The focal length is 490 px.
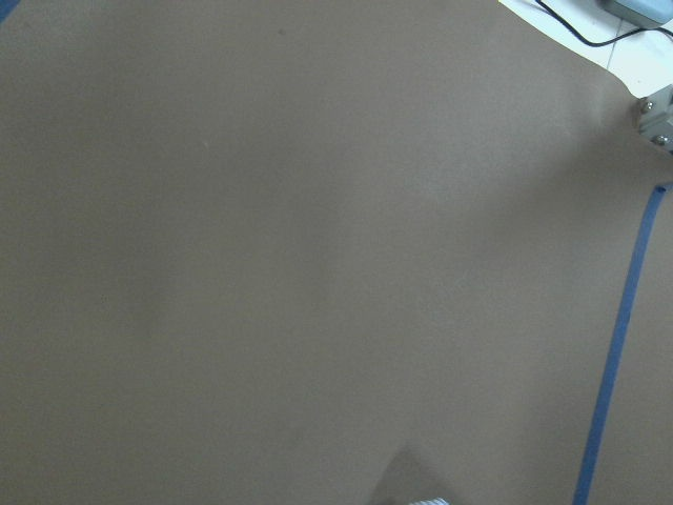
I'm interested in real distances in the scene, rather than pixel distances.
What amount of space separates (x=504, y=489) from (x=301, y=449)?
0.394 feet

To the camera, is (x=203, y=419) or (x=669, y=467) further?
(x=669, y=467)

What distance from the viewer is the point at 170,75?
0.258m

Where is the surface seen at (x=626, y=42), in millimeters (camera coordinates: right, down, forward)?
(314, -231, 528)

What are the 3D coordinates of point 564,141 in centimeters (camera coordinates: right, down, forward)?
(15.5, -7.8, 33.4)

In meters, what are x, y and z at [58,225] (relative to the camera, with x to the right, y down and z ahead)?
(-0.130, -0.014, 0.229)

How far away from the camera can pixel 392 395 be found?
0.264 m

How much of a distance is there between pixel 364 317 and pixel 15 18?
0.760 feet

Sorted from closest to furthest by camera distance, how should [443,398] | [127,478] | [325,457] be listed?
[127,478] < [325,457] < [443,398]

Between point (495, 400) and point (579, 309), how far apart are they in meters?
0.085

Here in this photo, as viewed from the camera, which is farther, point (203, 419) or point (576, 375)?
point (576, 375)

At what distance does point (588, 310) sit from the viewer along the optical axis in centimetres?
31.4

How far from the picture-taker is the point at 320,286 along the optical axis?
0.861ft

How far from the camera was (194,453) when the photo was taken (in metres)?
0.229

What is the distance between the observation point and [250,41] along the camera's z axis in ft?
0.907

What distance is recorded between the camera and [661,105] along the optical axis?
0.338 meters

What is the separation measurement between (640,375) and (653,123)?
17.4 centimetres

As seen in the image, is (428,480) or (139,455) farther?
(428,480)

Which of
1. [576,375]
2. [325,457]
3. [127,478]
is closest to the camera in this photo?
[127,478]

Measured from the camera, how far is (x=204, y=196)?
0.252m

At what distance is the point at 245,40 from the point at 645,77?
467 millimetres

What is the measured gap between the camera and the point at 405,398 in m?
0.265

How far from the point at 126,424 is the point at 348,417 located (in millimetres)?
107
